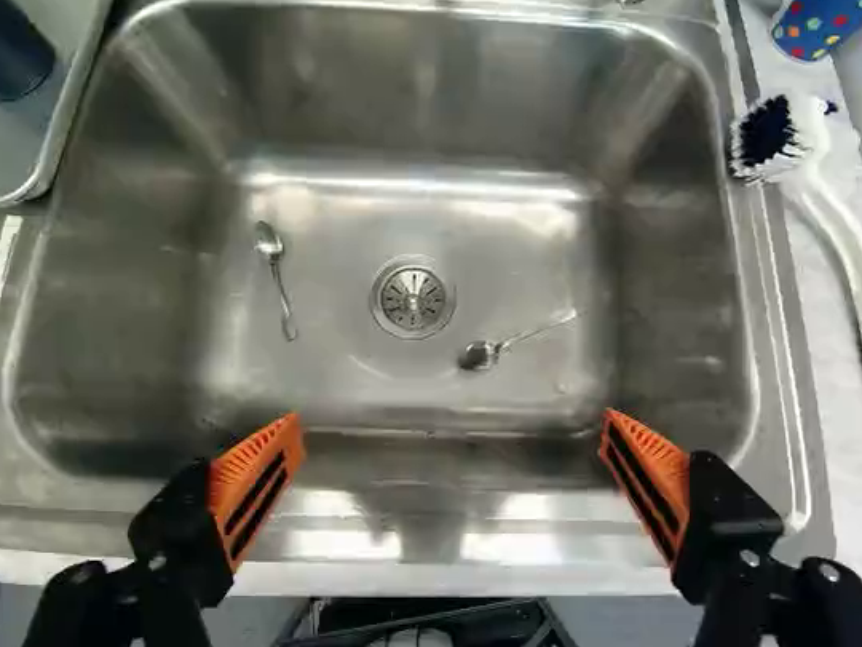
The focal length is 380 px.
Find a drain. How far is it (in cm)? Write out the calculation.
Location: (411, 301)
Endpoints: (372, 299), (452, 299)
Size in the image = 452 - 372 = 80 px
Actual size ≈ 10.2 cm
Distance = focal length * actual size / size in the image = 380 * 10.2 / 80 = 48.4 cm
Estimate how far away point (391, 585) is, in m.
0.23
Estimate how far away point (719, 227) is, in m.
0.32
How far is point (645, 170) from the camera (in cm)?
41.1
